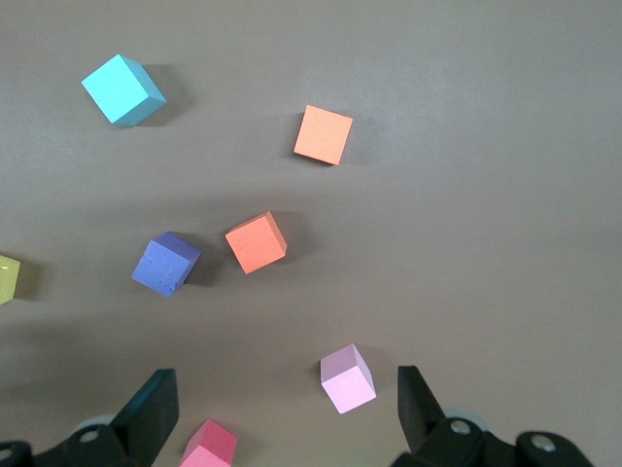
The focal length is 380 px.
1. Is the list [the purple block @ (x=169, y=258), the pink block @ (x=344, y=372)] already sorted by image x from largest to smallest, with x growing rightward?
no
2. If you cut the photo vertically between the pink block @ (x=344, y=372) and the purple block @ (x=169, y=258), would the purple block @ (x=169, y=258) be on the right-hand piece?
no
